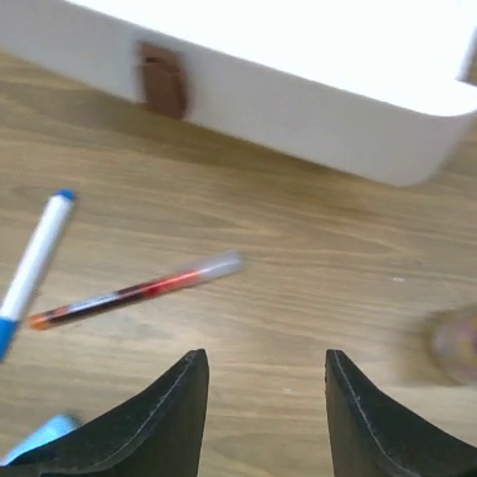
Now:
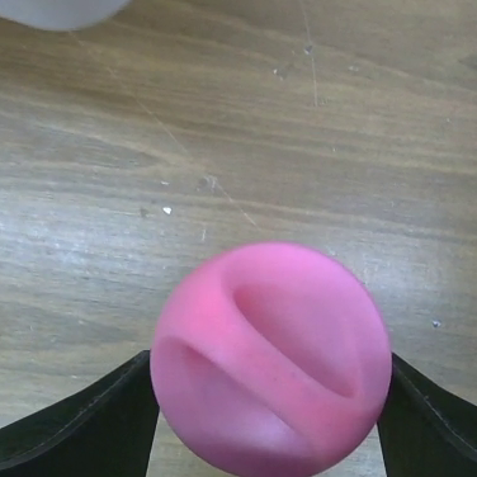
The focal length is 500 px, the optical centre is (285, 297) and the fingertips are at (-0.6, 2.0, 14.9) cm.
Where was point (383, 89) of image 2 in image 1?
out of view
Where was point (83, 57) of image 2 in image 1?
[343, 189]
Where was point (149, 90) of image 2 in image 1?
[385, 208]
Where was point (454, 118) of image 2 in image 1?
out of view
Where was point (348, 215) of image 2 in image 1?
out of view
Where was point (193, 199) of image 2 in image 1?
[413, 273]
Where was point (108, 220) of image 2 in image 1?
[361, 285]
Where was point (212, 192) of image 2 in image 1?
[425, 269]
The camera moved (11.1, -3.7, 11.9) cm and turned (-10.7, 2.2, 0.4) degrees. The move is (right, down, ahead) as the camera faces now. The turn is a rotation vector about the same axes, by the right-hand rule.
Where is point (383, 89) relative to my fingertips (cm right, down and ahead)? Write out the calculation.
In image 1: out of view, so can't triangulate
Depth: about 20.8 cm
Right of the camera = (x - centre x) * depth / focal length = (383 - 285) * 20.8 / 500 = 4.1 cm
Down from the camera = (y - centre y) * depth / focal length = (89 - 297) * 20.8 / 500 = -8.7 cm
Offset = (right, down, depth) - fingertips = (4.1, -8.7, 20.8) - (-0.6, 2.0, 14.9) = (4.7, -10.7, 5.9) cm
Between the fingers? no
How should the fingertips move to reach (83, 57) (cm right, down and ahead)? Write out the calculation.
In image 1: (343, 189)
Lens distortion: small
With the camera's turn undone = (343, 189) rotated by (10.7, -2.2, -0.4) degrees = (325, 86)
Shift in x = 325 - 83 = 242 px
Pixels from centre = 325 - 285 = 40 px
Depth = (focal length * move right - pixels from centre * move ahead) / shift = (500 * 11.1 - 40 * 11.9) / 242 = (5550 - 476) / 242 = 5074 / 242 = 21.0 cm
Right of the camera: about -8.6 cm
Down from the camera: about -10.2 cm
Offset = (right, down, depth) - fingertips = (-8.6, -10.2, 21.0) - (-0.6, 2.0, 14.9) = (-8.0, -12.2, 6.1) cm
Between the fingers? no
